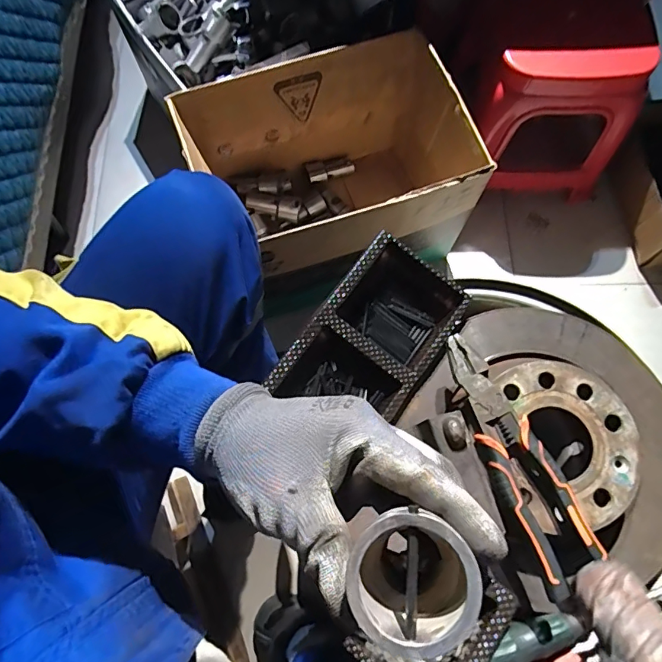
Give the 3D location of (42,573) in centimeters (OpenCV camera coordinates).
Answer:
(-15.8, 13.3, 25.9)

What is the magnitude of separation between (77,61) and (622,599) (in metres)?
1.011

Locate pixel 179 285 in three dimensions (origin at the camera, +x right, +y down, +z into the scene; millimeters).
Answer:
(-127, -38, 397)

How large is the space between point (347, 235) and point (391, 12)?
0.350 m

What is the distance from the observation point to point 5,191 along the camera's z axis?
25.20 inches

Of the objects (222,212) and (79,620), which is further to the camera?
(222,212)

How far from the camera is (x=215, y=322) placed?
0.415 metres

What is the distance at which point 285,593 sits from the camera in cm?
71.1

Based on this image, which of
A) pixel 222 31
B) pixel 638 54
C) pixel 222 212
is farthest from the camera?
pixel 222 31

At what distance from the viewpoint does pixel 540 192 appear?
2.842 feet

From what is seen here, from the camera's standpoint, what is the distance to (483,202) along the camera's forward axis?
2.757 ft

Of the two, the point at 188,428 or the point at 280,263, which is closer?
the point at 188,428

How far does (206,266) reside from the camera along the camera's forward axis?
1.319ft

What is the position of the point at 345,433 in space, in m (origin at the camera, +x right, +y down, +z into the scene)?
(0.007, 0.048, 0.222)

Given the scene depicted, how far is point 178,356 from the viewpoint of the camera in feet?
0.910

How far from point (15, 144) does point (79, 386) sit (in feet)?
1.927

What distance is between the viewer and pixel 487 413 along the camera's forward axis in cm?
40.6

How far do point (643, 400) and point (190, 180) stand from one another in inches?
18.30

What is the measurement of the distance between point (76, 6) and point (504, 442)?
0.901m

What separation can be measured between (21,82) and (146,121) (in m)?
0.271

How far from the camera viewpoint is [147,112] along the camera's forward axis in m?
0.919

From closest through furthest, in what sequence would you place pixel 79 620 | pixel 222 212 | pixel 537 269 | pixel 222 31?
pixel 79 620 → pixel 222 212 → pixel 222 31 → pixel 537 269

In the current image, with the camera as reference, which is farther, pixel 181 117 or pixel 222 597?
pixel 222 597
